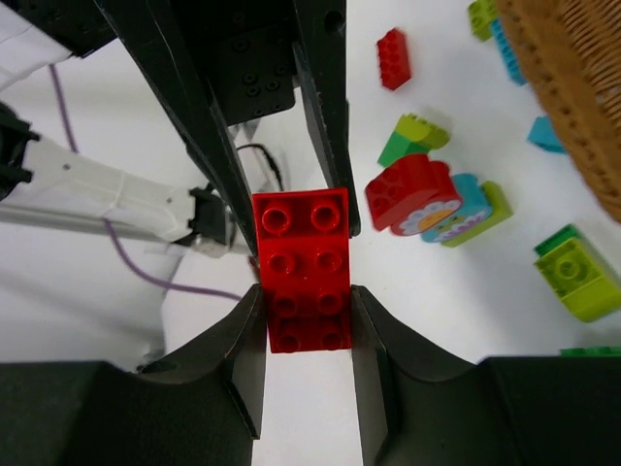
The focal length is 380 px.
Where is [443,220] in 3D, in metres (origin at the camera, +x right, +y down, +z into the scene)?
(0.101, -0.013, 0.306)

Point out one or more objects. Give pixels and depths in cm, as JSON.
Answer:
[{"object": "red brick", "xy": [302, 269], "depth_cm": 13.2}]

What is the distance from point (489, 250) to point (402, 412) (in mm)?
297

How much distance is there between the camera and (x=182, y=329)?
951 mm

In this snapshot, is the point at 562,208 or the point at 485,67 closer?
the point at 562,208

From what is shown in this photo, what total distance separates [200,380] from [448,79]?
1.341 feet

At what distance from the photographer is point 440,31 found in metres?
0.409

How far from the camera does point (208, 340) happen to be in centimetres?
9.1

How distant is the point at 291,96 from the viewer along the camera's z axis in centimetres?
19.2

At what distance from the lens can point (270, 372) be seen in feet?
1.916

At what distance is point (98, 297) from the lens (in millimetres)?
1110

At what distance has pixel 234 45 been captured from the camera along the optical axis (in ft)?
0.522

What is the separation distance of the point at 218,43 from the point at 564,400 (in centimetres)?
16.8

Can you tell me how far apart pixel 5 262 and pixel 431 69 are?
105.6cm

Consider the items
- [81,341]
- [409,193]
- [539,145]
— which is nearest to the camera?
[409,193]

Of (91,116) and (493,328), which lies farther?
(91,116)

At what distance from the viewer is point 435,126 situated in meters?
0.368

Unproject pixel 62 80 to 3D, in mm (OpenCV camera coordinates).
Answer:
(-464, -286, 686)
